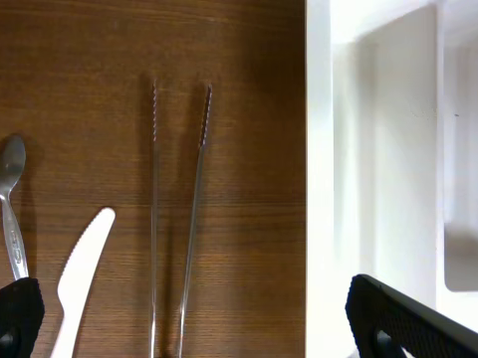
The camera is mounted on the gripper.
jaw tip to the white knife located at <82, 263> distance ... 168 mm
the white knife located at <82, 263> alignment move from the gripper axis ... left 84 mm, then down 88 mm
